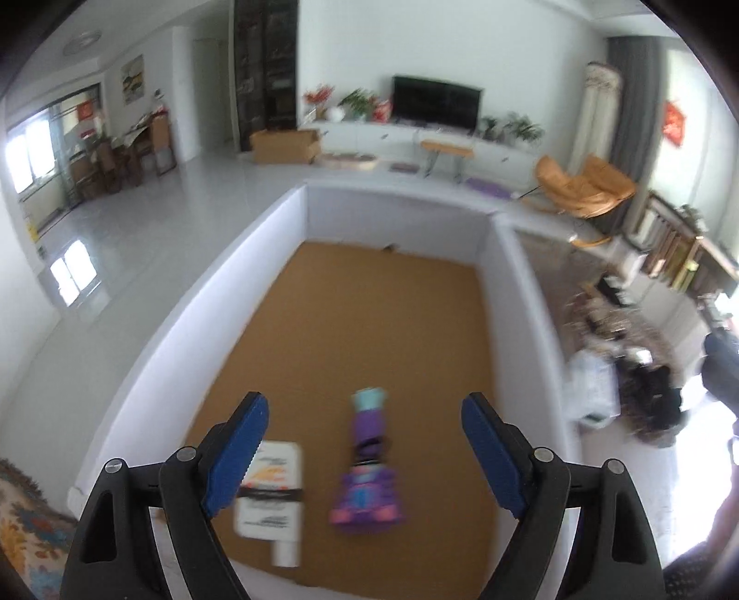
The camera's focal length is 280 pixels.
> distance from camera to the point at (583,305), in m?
0.4
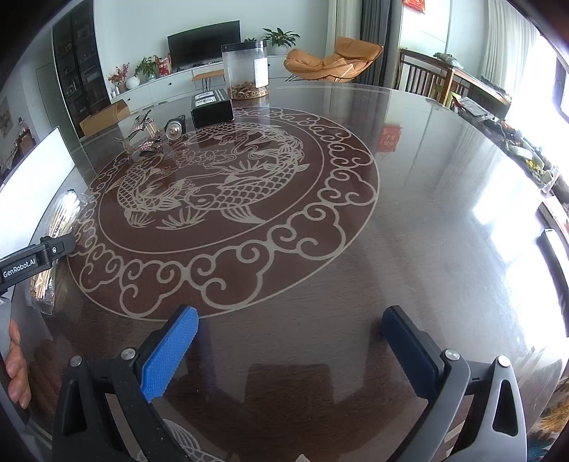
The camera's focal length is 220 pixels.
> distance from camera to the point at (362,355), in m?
0.1
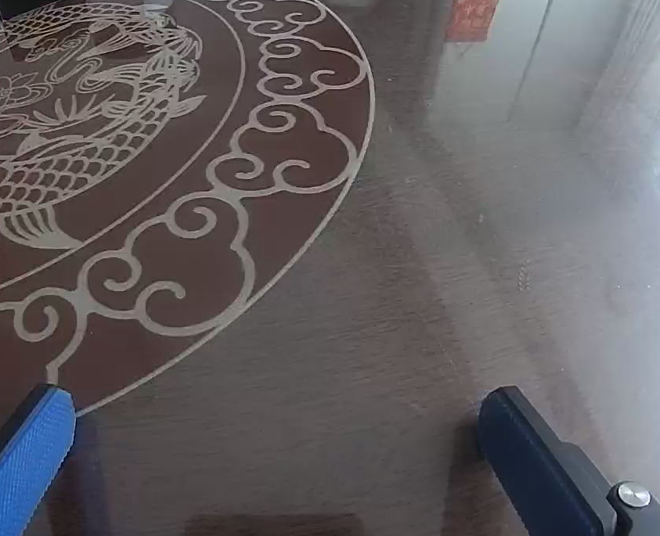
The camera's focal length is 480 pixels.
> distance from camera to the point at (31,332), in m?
0.1
